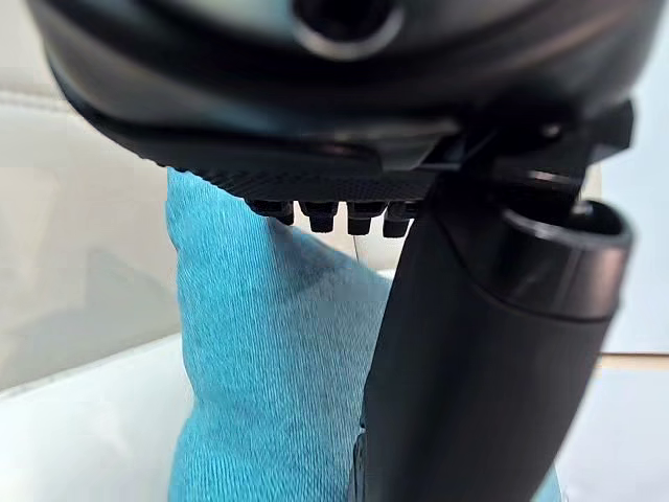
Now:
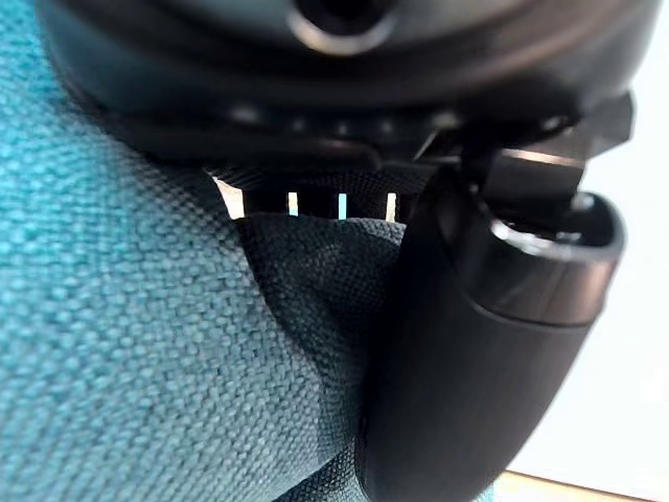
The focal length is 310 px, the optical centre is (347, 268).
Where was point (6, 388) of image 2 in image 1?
out of view
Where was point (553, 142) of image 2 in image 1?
moved
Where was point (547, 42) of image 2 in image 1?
moved
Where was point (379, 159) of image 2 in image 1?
on the gripper
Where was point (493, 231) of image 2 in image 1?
moved
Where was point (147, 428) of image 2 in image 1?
out of view
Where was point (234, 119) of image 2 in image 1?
on the gripper
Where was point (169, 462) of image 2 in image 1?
out of view
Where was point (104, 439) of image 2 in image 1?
out of view
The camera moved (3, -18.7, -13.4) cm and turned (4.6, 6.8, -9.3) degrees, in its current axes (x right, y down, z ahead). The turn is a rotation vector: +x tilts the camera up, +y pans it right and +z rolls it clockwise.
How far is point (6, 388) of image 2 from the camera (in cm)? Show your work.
Match in image 1: out of view, so can't triangulate
Estimated depth ≈ 3.5 cm
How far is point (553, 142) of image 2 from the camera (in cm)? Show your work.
Match in image 1: it moved, so can't triangulate
Estimated depth ≈ 4.9 cm
